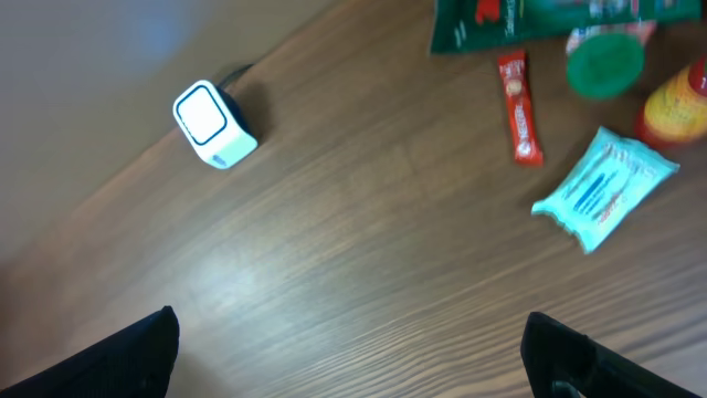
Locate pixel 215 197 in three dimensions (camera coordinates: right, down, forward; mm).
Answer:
(-240, -1, 641)

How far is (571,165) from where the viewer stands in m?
0.436

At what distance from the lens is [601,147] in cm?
41.0

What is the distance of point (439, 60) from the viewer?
0.524 meters

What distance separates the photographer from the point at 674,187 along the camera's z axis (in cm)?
39.3

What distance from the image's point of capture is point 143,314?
2.170 feet

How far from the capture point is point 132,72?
1.850 ft

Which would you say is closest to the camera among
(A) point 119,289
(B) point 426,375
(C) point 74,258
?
(B) point 426,375

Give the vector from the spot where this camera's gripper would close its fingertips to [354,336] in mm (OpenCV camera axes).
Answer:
(6, 160, 407)

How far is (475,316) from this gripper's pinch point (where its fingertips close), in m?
0.403

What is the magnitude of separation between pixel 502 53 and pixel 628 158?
0.682 feet

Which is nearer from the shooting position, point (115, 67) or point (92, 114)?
point (115, 67)

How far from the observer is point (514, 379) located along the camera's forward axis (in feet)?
1.378

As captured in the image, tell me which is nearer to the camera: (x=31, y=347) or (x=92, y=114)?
(x=92, y=114)

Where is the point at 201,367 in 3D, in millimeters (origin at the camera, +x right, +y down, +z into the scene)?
(-247, 282, 591)

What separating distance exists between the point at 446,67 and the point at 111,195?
71.2 cm

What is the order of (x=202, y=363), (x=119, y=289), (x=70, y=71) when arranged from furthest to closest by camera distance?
(x=119, y=289) > (x=202, y=363) > (x=70, y=71)

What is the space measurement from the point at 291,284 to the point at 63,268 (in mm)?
576

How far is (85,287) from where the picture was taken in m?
0.735

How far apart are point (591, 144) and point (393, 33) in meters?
0.322

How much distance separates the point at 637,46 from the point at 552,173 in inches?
6.03

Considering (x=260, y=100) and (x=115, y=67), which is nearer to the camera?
(x=115, y=67)

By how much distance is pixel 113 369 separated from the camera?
7.0 cm

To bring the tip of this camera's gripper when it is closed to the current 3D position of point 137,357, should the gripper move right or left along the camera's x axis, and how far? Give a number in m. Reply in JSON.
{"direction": "left", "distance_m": 0.046}

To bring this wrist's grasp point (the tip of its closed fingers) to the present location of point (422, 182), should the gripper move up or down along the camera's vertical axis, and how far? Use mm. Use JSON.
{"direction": "up", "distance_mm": 56}

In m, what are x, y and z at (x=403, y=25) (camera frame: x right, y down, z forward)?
(0.083, -0.267, 0.555)

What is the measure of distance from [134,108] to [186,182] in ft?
0.507
